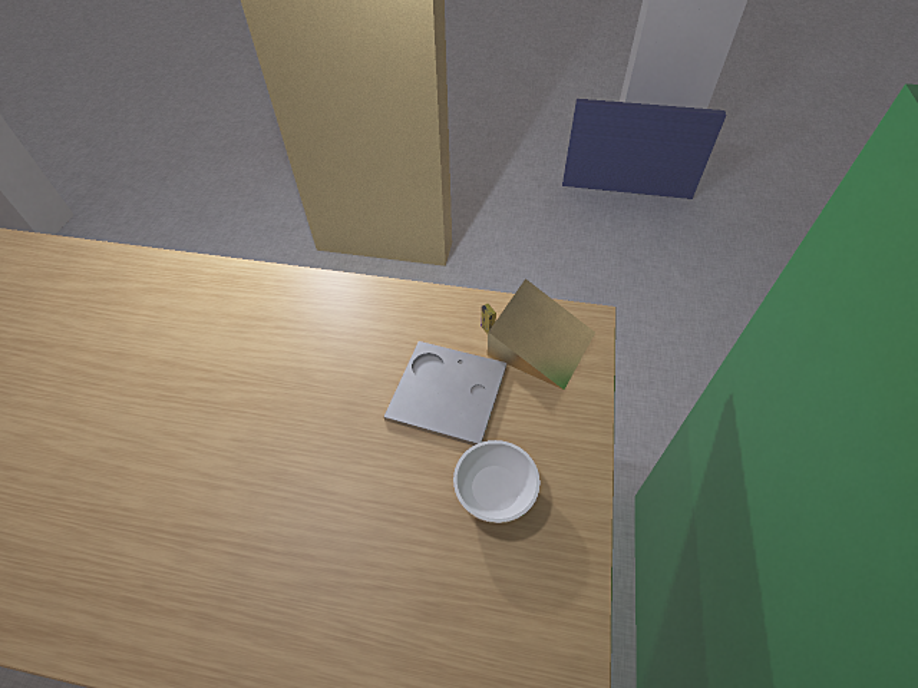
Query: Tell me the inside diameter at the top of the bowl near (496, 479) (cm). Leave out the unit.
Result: 11.1
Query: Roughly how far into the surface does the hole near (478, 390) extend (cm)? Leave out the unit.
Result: 0.3
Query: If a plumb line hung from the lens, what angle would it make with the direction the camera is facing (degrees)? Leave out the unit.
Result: 37
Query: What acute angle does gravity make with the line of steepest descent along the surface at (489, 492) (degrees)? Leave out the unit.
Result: 90
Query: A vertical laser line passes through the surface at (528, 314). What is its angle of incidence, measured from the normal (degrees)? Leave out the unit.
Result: 24
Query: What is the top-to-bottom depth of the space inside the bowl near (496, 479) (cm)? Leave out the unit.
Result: 3.1
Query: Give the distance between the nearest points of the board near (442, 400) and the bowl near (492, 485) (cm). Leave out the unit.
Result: 2.0
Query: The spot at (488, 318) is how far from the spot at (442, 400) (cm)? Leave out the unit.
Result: 16.5
